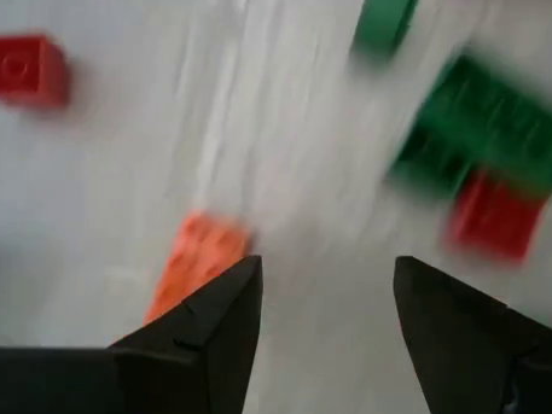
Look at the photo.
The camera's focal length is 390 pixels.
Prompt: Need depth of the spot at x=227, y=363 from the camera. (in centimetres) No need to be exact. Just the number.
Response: 7

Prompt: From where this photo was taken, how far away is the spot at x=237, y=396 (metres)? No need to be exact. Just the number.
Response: 0.08

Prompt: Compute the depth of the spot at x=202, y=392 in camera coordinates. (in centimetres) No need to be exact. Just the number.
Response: 6

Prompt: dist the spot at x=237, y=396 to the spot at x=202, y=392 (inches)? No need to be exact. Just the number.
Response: 1

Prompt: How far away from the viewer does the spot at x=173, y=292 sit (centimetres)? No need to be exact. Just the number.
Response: 19

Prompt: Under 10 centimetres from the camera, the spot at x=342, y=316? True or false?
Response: false

